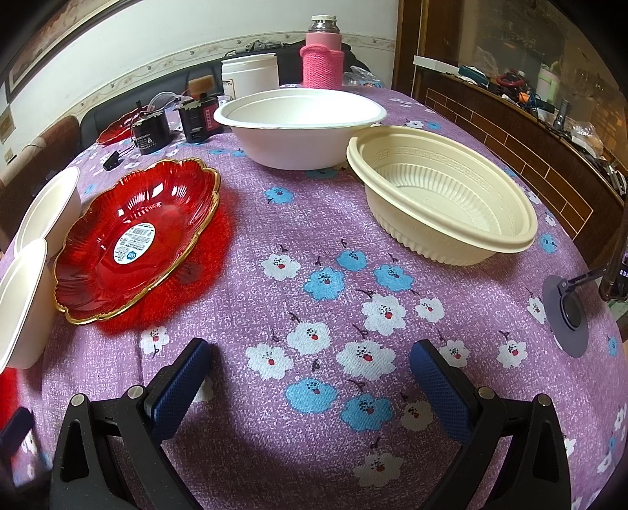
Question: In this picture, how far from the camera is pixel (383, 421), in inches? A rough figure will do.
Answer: 4 inches

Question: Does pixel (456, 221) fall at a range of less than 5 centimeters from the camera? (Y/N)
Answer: N

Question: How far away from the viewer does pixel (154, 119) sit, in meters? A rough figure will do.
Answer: 0.24 meters

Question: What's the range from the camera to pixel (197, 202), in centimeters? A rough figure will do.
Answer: 16 centimeters

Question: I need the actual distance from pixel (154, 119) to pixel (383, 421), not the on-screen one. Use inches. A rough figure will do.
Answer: 16 inches

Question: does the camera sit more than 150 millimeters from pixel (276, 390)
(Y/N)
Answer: N

